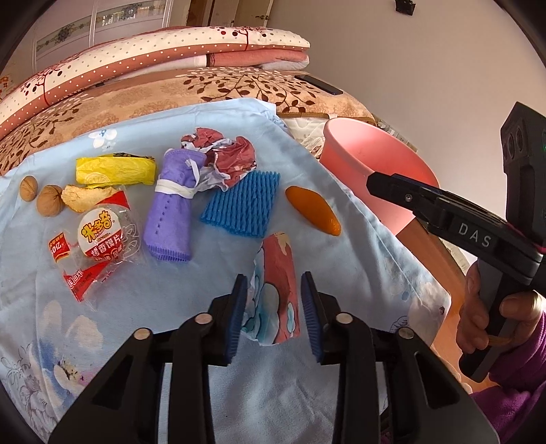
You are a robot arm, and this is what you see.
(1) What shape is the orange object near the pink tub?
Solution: It is a long oval.
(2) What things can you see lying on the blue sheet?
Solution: There are walnuts, a yellow wrapper, a red and white packet, a rolled purple cloth, a crumpled dark red wrapper, a blue netted piece, an orange oval object and a folded patterned item.
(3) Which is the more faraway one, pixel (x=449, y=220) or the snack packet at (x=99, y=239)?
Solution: the snack packet at (x=99, y=239)
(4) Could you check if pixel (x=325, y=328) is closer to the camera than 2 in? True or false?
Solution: false
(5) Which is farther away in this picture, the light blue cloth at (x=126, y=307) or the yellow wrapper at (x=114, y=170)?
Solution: the yellow wrapper
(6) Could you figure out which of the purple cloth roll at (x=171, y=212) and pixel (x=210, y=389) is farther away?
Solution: the purple cloth roll at (x=171, y=212)
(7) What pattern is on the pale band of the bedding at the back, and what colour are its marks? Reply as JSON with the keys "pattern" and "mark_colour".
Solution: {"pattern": "polka dots", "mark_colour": "red"}
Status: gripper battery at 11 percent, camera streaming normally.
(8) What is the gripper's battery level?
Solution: The gripper's battery is at 11 percent.
